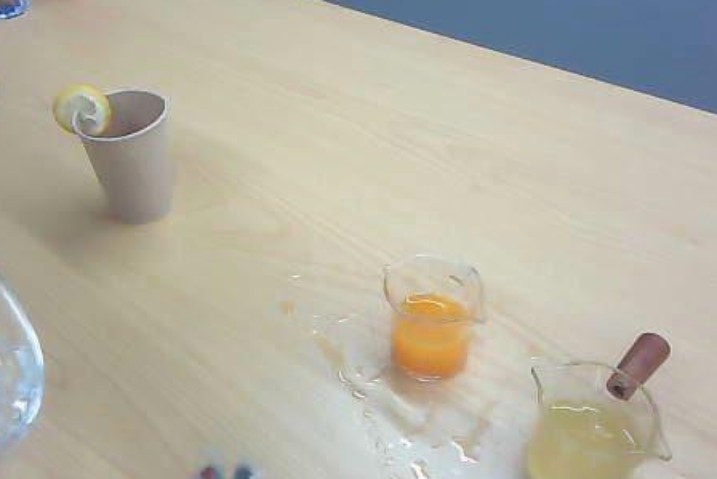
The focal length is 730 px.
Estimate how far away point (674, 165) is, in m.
0.63
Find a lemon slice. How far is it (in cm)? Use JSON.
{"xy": [84, 103], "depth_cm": 58.1}
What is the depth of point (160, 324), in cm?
52.1
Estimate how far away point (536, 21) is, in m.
1.40
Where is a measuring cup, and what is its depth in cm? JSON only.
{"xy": [592, 438], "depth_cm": 40.9}
